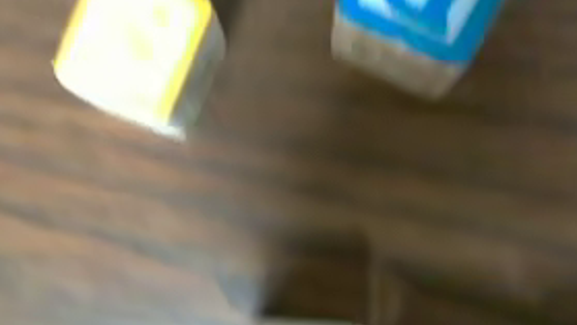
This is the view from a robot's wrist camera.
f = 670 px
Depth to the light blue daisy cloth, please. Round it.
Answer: The camera can't see the light blue daisy cloth from here.
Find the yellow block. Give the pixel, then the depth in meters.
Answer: (137, 44), 0.16 m
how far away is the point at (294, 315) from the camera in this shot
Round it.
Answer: 0.18 m
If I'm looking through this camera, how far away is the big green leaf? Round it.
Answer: I can't tell, because I don't see any big green leaf.
